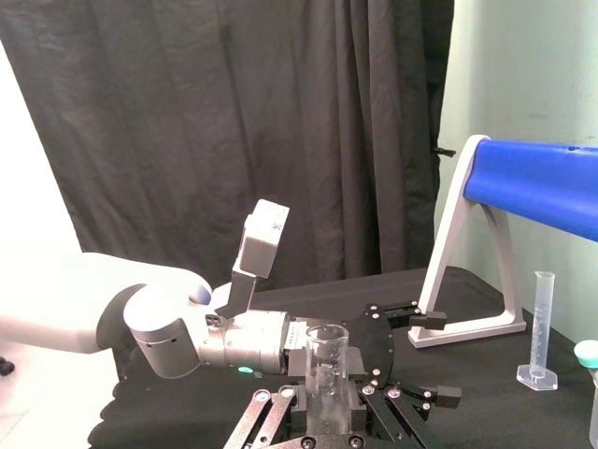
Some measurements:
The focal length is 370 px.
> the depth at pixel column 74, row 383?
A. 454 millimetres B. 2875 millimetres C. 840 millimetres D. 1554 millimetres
D
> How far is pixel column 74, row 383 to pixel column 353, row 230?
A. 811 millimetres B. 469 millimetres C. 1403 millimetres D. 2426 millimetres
C
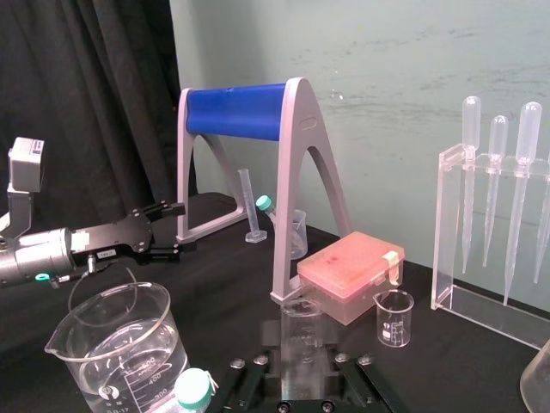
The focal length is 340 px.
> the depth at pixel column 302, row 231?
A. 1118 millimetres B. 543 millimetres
B
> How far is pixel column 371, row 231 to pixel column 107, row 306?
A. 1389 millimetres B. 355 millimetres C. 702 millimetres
C
